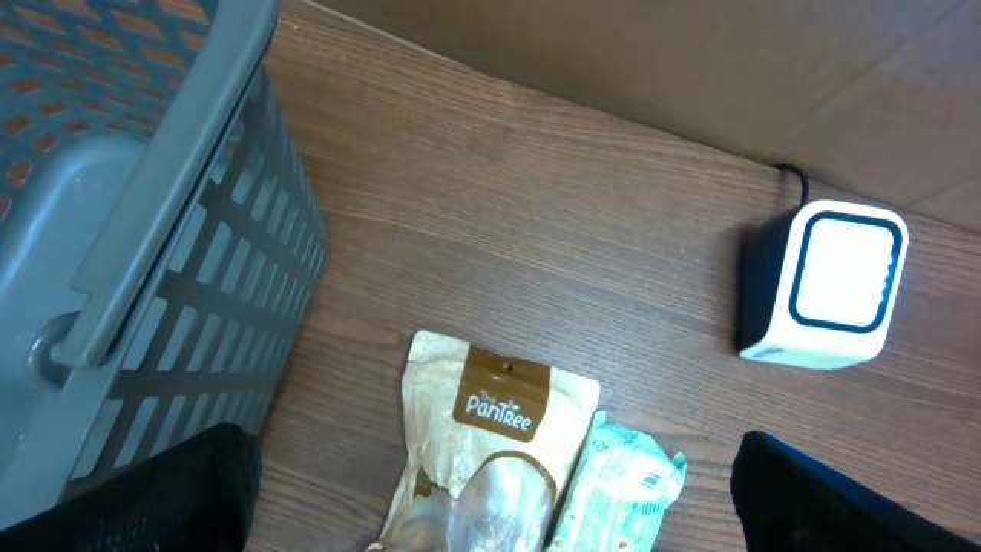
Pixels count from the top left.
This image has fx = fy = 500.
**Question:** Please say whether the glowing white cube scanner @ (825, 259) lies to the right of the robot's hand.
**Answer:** yes

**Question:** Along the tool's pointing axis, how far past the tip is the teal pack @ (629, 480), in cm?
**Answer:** about 19.7 cm

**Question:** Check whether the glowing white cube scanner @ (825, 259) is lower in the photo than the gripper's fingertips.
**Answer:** no

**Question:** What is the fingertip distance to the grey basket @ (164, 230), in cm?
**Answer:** about 12.1 cm

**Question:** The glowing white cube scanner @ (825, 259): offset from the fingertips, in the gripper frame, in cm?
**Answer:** right by 24.2 cm, down by 7.4 cm and forward by 25.8 cm

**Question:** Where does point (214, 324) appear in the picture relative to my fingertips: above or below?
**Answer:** above

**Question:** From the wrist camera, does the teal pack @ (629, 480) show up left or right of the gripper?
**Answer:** right

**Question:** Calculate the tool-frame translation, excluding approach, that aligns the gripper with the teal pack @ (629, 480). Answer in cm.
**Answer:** right by 10.3 cm and down by 22.9 cm

